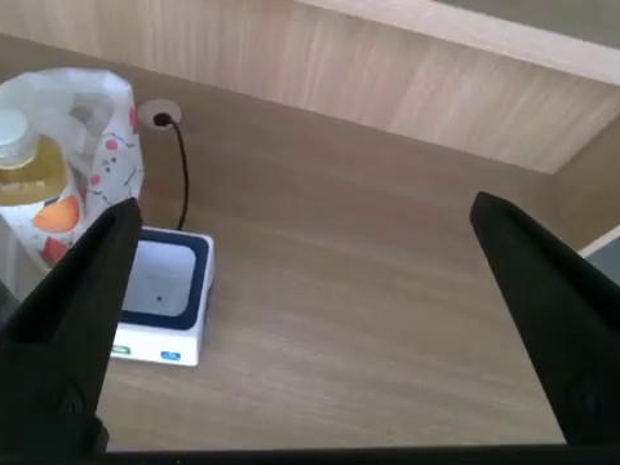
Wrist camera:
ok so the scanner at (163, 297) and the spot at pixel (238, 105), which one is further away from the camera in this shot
the spot at pixel (238, 105)
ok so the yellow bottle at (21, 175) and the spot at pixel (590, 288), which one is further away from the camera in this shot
the yellow bottle at (21, 175)
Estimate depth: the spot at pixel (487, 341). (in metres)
0.484 metres
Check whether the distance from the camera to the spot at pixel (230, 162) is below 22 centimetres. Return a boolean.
false
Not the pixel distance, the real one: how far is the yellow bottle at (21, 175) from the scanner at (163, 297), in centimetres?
14.7 centimetres
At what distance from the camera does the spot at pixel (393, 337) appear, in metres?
0.457 metres
